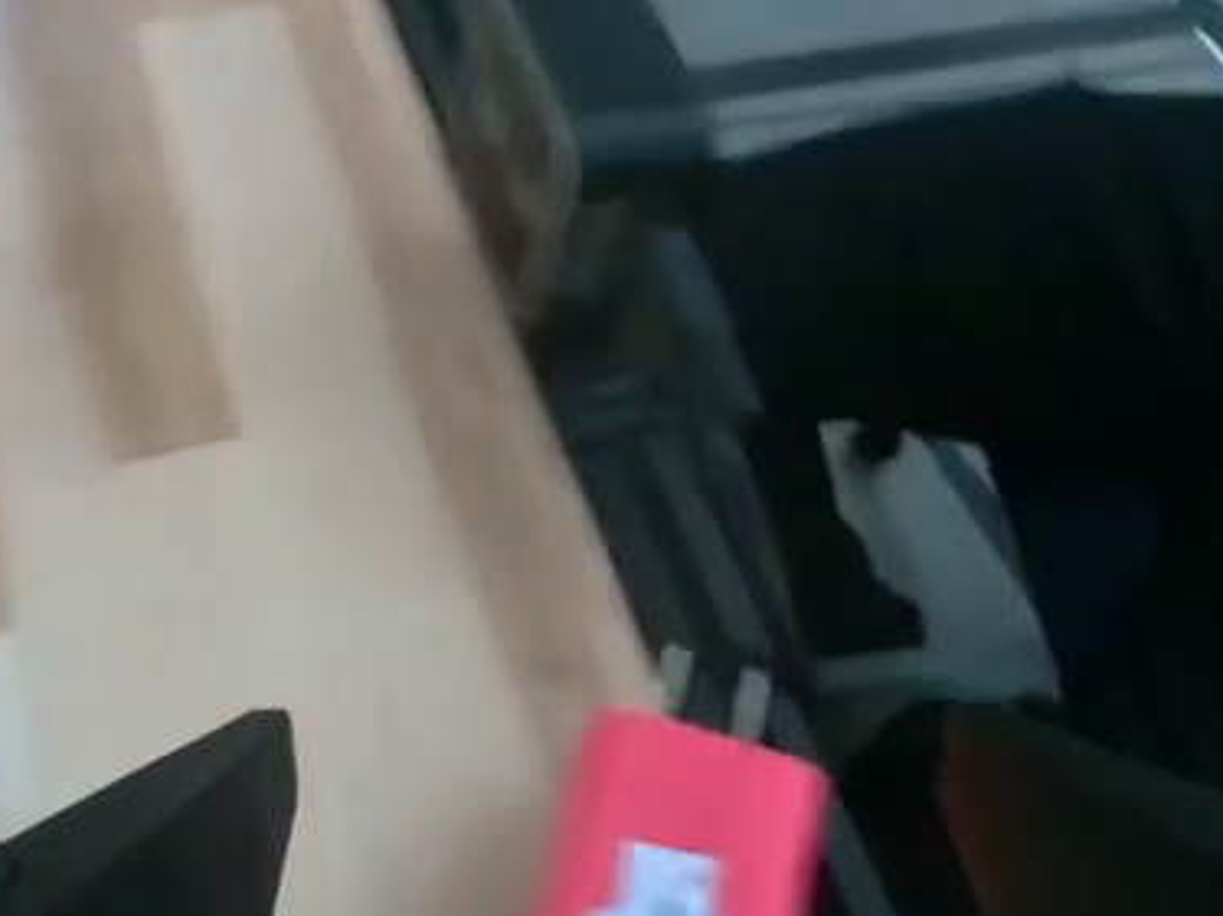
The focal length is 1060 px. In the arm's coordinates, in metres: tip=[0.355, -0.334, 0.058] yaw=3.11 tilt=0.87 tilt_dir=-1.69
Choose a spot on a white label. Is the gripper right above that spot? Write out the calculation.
White label: at (668, 888)
Going straight down, the gripper lands at: (582, 855)
Offset right in the picture ≈ 0.012 m
Offset up in the picture ≈ -0.004 m
Picture right, in the arm's axes = (cos(yaw), sin(yaw)) = (cos(3.11), sin(3.11)) = (-1.000, 0.032)
Picture up, in the arm's axes = (-sin(yaw), cos(yaw)) = (-0.032, -1.000)
Move = offset right × picture right + offset up × picture up = 0.012 × (-1.000, 0.032) + (-0.004) × (-0.032, -1.000) = (-0.012, 0.004) m
Goal = tip + move = (0.355, -0.334) + (-0.012, 0.004) = (0.343, -0.330) m
Distance to move = √((-0.012)² + 0.004²) = 0.013 m
Lined up (within 0.02 m)? 0.013 < 0.02, so yes
